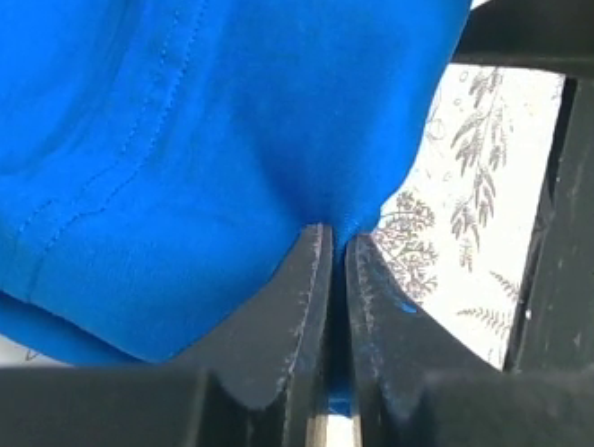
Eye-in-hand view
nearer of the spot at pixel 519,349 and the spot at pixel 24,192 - the spot at pixel 24,192
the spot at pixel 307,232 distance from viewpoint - 14.0 cm
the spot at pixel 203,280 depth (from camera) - 14.9 cm
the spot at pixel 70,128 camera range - 19.4 cm
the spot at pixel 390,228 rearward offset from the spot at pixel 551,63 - 5.7 cm
